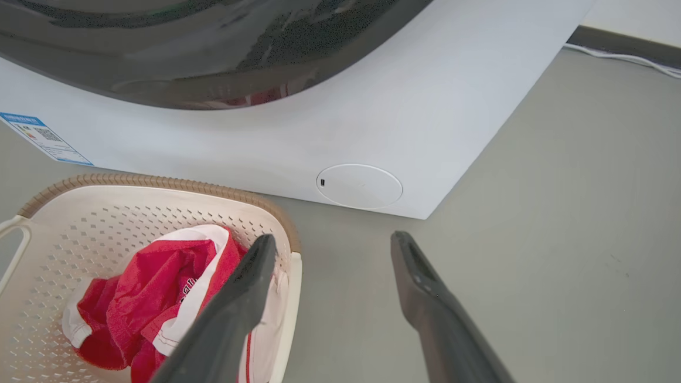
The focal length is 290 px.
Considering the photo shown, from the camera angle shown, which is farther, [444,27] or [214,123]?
[214,123]

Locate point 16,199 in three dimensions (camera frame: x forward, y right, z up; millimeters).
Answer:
(467, -576, -13)

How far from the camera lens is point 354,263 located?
42.1 centimetres

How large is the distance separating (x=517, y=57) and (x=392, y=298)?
1.064ft

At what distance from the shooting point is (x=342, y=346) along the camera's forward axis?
0.373 m

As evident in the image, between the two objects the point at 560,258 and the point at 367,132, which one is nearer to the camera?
the point at 367,132

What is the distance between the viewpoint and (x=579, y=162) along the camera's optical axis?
1.667ft

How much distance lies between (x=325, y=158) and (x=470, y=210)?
0.277 m

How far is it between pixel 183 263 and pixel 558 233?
1.760ft

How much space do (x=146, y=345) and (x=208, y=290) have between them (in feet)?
0.334

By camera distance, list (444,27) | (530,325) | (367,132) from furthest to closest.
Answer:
(530,325), (367,132), (444,27)

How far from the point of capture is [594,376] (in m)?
0.363

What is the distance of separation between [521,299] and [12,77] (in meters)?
0.653

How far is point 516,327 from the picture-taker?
389 millimetres

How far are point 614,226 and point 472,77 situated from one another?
452 mm

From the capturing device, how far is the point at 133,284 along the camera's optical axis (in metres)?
0.299

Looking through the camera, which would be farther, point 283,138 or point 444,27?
point 283,138

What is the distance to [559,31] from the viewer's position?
0.154 metres

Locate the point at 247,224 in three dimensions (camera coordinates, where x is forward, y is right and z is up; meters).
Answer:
(0.329, -0.108, -0.039)

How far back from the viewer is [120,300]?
11.46 inches

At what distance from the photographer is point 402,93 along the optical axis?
21.0 centimetres

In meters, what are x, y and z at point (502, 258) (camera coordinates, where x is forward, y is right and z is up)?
(0.430, 0.237, -0.099)

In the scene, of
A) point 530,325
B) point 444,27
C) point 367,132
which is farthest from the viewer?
point 530,325
